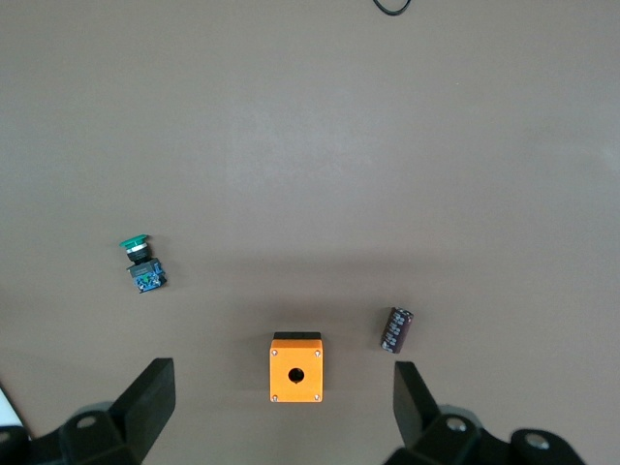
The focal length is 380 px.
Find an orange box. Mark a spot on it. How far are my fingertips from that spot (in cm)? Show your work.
Where the fingertips would meet: pixel (287, 370), depth ≈ 16.4 cm
Orange box: pixel (295, 354), depth ≈ 51.2 cm
Forward = object depth - fingertip depth = 51.2 - 16.4 = 34.8 cm
Right of the fingertips ≈ -1.2 cm
Down from the fingertips ≈ 10.4 cm
Straight-line distance = sqrt(forward^2 + right^2 + down^2) = sqrt(34.8^2 + (-1.2)^2 + 10.4^2) = 36.3 cm
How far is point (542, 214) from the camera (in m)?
0.550
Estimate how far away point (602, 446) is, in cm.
59.3
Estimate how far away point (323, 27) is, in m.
0.518
